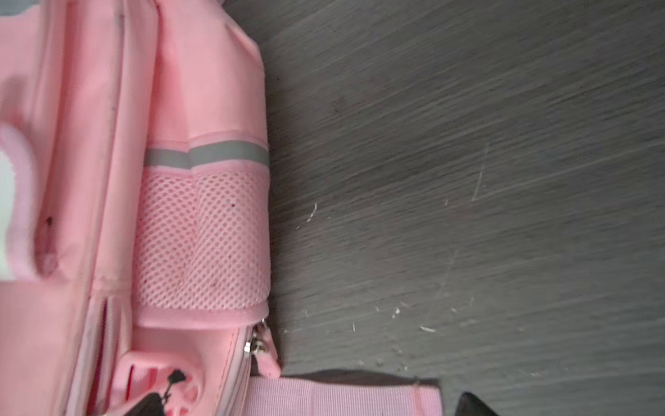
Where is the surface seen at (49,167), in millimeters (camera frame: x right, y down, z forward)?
(-137, -18, 140)

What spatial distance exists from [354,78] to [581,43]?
0.356 ft

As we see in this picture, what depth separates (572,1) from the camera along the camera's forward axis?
160 millimetres

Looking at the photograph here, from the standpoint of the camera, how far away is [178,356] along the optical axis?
5.48 inches

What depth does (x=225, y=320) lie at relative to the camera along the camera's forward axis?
145 millimetres

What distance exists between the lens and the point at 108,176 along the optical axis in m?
0.137

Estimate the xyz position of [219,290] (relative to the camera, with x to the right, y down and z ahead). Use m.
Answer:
(-0.056, 0.038, 0.144)

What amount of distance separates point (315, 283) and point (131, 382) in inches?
4.06

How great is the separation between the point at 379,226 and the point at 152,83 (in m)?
0.140

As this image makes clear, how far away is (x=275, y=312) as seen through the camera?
0.606 ft

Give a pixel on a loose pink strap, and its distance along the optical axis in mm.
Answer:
(342, 411), 169 mm

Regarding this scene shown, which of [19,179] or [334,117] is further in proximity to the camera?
[334,117]

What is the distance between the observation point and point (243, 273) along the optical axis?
145 mm

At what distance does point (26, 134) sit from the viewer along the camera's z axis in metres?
0.133

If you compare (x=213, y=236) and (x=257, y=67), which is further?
(x=257, y=67)

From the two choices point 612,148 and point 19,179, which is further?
point 612,148

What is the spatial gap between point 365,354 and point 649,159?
159mm

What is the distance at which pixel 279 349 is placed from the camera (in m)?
0.183
